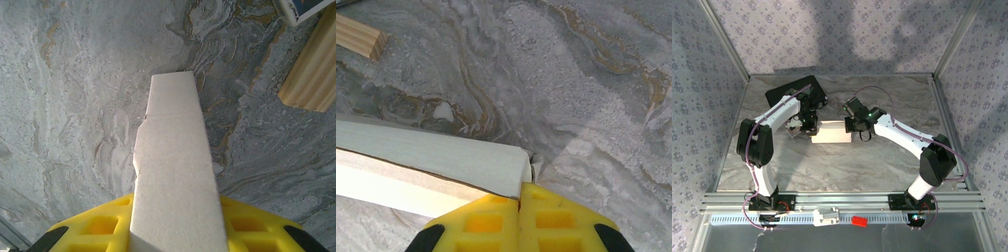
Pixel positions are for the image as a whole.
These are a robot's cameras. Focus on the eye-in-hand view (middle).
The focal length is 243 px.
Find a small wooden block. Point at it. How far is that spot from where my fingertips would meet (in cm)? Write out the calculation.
Where the fingertips would meet: at (518, 198), depth: about 9.3 cm
Small wooden block: at (354, 35), depth: about 24.1 cm
Ahead = object depth - fingertip depth = 24.1 - 9.3 = 14.8 cm
Right of the fingertips: about -16.4 cm
Down from the fingertips: about -10.8 cm
Straight-line distance = sqrt(ahead^2 + right^2 + down^2) = sqrt(14.8^2 + (-16.4)^2 + (-10.8)^2) = 24.6 cm
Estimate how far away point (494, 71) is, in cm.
23.5
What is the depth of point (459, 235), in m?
0.060
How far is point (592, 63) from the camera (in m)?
0.224
